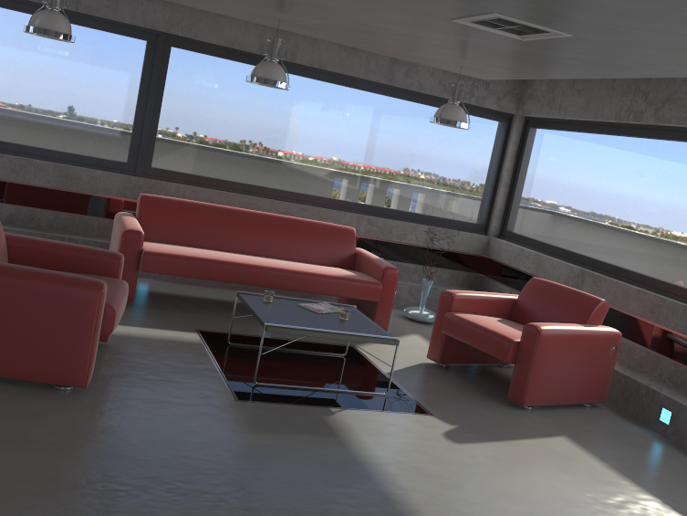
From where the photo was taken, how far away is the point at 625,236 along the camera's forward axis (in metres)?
7.86

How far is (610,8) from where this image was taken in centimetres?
401

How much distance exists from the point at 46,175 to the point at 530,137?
5.45 metres

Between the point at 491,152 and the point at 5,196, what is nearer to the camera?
the point at 5,196

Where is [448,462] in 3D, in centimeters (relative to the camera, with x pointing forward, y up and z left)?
(483, -122, -63)

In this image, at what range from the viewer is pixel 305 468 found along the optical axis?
4.33 meters

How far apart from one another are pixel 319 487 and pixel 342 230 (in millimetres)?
4486

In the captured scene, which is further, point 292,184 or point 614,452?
point 292,184

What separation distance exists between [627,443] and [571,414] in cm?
56

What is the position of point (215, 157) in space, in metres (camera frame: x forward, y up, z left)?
(8.72, 1.08, 1.38)

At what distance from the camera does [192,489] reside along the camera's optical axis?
12.6 feet

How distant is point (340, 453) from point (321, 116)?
5.14 m

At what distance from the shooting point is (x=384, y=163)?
937 centimetres

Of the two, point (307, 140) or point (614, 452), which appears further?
point (307, 140)

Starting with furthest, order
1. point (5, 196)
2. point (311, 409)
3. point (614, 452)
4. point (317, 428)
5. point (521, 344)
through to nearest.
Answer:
point (5, 196)
point (521, 344)
point (614, 452)
point (311, 409)
point (317, 428)

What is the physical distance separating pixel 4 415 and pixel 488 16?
356 centimetres

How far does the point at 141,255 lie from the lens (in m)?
6.89

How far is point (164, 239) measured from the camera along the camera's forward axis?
7662 mm

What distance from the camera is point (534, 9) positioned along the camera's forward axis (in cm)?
440

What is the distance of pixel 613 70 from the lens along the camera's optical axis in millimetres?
5978

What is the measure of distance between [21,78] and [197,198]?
207cm

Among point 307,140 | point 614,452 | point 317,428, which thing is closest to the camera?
point 317,428

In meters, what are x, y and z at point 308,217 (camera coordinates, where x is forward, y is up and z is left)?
(9.04, 0.45, 0.39)
